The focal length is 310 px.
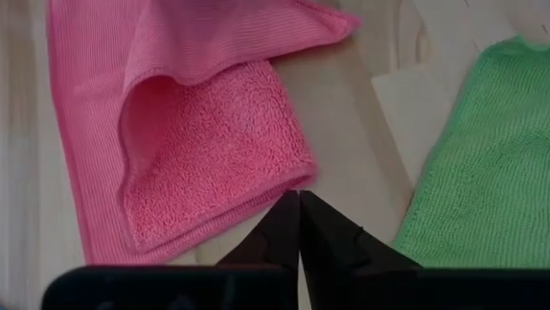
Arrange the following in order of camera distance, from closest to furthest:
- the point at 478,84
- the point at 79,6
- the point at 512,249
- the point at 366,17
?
the point at 512,249
the point at 478,84
the point at 366,17
the point at 79,6

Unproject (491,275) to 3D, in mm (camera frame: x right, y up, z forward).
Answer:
(25, -14, 35)

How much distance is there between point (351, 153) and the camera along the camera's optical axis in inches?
7.50

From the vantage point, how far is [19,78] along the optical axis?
0.259 metres

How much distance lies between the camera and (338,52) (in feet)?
0.686

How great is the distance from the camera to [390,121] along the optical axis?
0.626ft

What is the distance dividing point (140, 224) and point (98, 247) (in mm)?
37

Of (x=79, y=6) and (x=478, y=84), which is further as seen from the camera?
(x=79, y=6)

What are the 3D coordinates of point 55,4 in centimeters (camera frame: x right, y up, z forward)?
(-19.0, 13.0, 26.5)

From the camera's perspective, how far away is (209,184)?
0.630 ft

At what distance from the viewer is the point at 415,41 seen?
20.1 centimetres

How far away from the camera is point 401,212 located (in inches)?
6.95

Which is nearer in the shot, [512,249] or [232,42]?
[512,249]

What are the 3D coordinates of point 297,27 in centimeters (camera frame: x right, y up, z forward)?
(1.5, 8.4, 20.3)

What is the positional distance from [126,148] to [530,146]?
0.222 m

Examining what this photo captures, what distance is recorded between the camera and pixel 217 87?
199 millimetres

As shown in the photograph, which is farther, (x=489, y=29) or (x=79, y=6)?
(x=79, y=6)

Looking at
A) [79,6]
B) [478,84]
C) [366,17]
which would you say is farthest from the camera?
[79,6]

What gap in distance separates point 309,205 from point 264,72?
0.128 m

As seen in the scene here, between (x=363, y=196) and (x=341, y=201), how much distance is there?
1.3cm

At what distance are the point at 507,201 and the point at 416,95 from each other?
3.01 inches

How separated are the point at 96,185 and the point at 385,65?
0.697 ft

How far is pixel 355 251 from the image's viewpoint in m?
0.064
